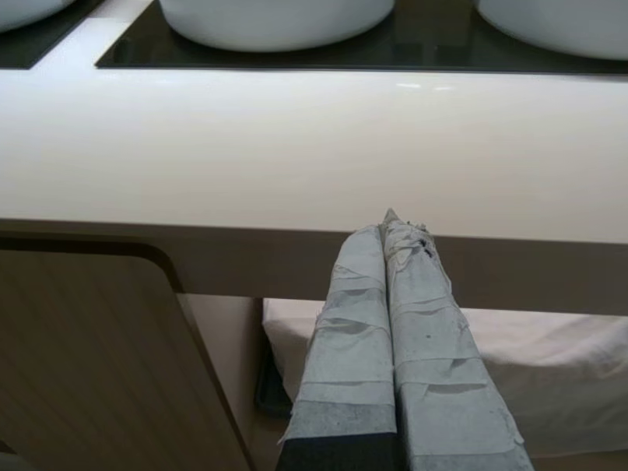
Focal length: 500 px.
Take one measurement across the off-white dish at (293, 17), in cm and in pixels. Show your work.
Physical span ≈ 27.9 cm
Edges: (165, 17), (384, 17)
Span in the image = 384 - 165 = 219 px
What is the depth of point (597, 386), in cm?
66.7
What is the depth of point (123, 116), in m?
0.515
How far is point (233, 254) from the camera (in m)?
0.415
